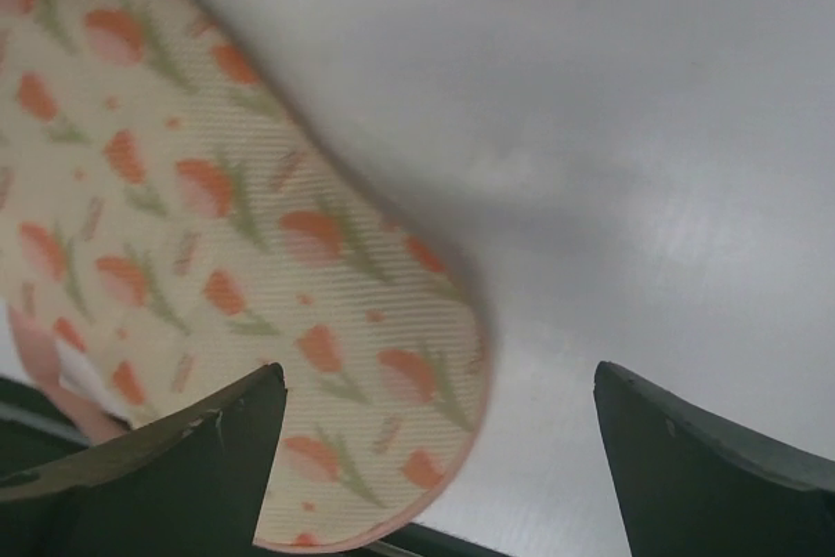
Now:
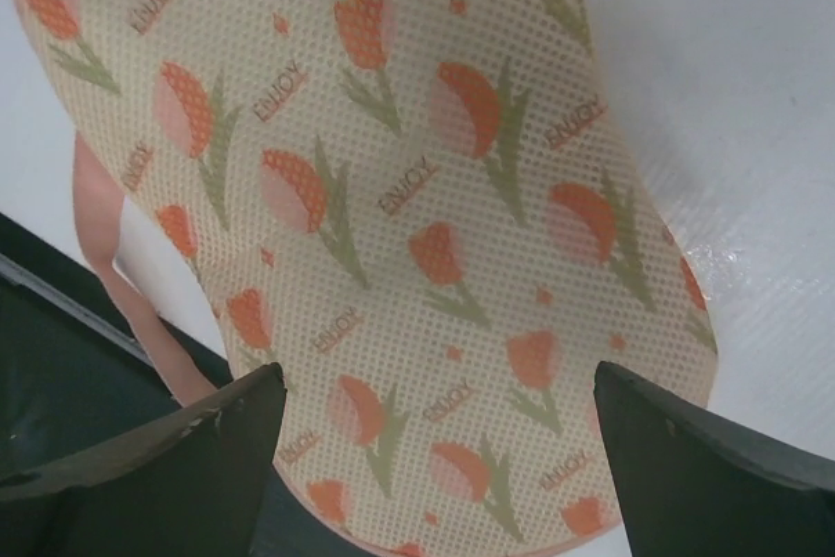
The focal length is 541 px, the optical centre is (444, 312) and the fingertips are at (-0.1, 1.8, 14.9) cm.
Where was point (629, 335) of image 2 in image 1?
[382, 308]
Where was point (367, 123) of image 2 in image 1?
[148, 220]
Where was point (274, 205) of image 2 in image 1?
[114, 295]
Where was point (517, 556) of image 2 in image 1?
[388, 521]
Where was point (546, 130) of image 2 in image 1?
[264, 182]
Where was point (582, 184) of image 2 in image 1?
[302, 210]
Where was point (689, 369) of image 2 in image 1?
[447, 321]
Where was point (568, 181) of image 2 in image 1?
[291, 211]
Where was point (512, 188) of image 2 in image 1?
[252, 230]
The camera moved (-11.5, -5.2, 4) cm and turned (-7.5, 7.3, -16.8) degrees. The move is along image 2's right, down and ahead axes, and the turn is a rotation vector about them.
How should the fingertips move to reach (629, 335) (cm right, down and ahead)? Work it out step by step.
In image 1: (382, 308)
Lens distortion: small
With the camera's turn undone = (382, 308) rotated by (7.5, -7.3, 16.8) degrees = (325, 208)
Shift in x = 325 - 629 = -304 px
Pixels from centre = 325 - 444 = -119 px
Depth = (focal length * move right - pixels from centre * move ahead) / shift = (541 * (-11.5) - (-119) * 4) / (-304) = (-6221.5 - (-476)) / (-304) = -5745.5 / (-304) = 18.9 cm
Right of the camera = (x - centre x) * depth / focal length = (629 - 444) * 18.9 / 541 = 6.5 cm
Down from the camera = (y - centre y) * depth / focal length = (335 - 312) * 18.9 / 541 = 0.8 cm
From the fingertips = (right, down, depth) - fingertips = (6.5, 0.8, 18.9) - (-0.1, 1.8, 14.9) = (6.6, -1.0, 4.0) cm
Between the fingers? no
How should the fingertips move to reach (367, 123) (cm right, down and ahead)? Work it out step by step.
In image 1: (148, 220)
Lens distortion: small
With the camera's turn undone = (148, 220) rotated by (7.5, -7.3, 16.8) degrees = (93, 31)
Shift in x = 93 - 367 = -274 px
Pixels from centre = 93 - 444 = -351 px
Depth = (focal length * move right - pixels from centre * move ahead) / shift = (541 * (-11.5) - (-351) * 4) / (-274) = (-6221.5 - (-1404)) / (-274) = -4817.5 / (-274) = 17.6 cm
Right of the camera = (x - centre x) * depth / focal length = (367 - 444) * 17.6 / 541 = -2.5 cm
Down from the camera = (y - centre y) * depth / focal length = (123 - 312) * 17.6 / 541 = -6.1 cm
From the fingertips = (right, down, depth) - fingertips = (-2.5, -6.1, 17.6) - (-0.1, 1.8, 14.9) = (-2.4, -7.9, 2.7) cm
Between the fingers? no
